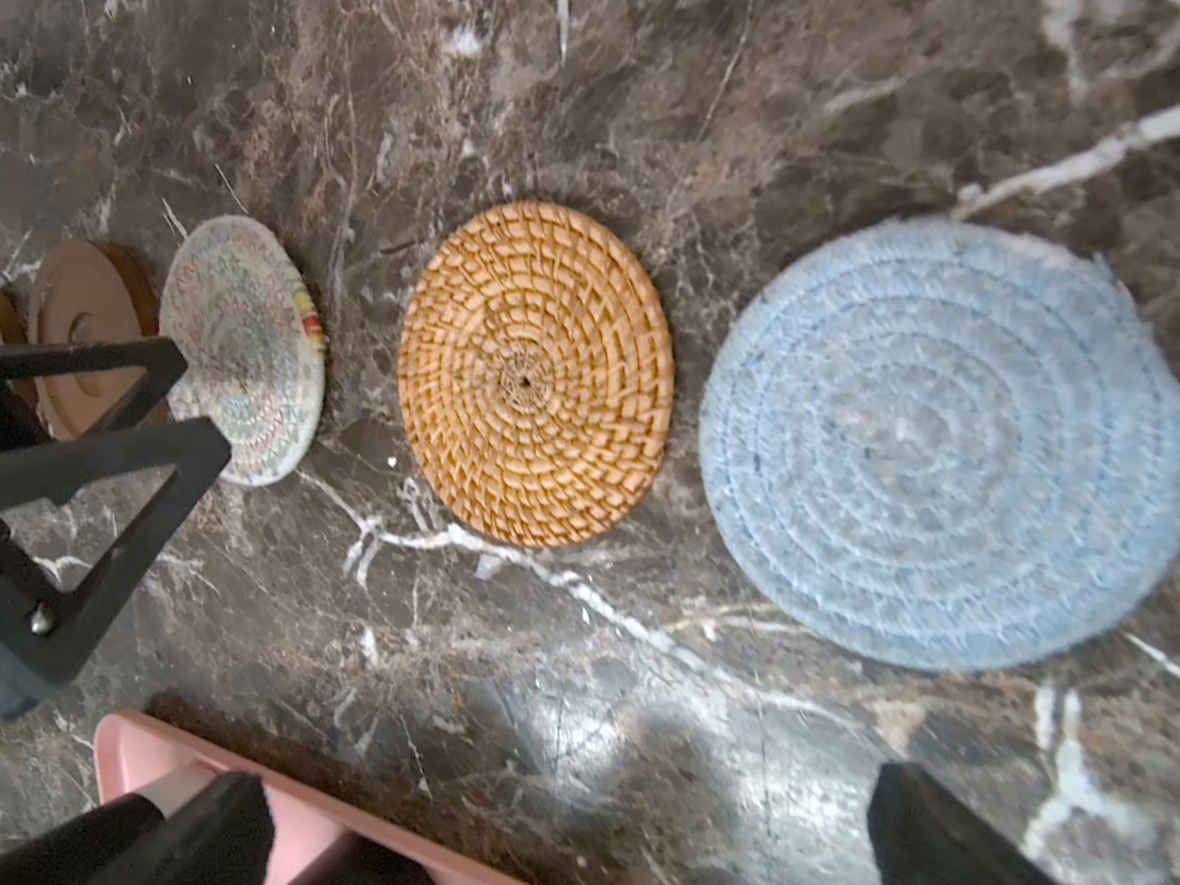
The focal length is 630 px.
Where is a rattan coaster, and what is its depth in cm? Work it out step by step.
Position in the image: (537, 340)
Edge pixels: (511, 542), (561, 207)
Size in the image = √((561 - 511)² + (542 - 207)²) = 339 px
Physical size ≈ 10.4 cm
Depth = focal length · physical size / size in the image = 630 · 10.4 / 339 = 19.3 cm
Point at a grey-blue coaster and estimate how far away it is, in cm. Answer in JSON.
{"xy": [955, 441], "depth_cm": 15.2}
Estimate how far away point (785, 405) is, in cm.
17.0
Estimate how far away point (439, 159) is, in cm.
21.9
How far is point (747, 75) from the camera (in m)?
0.170
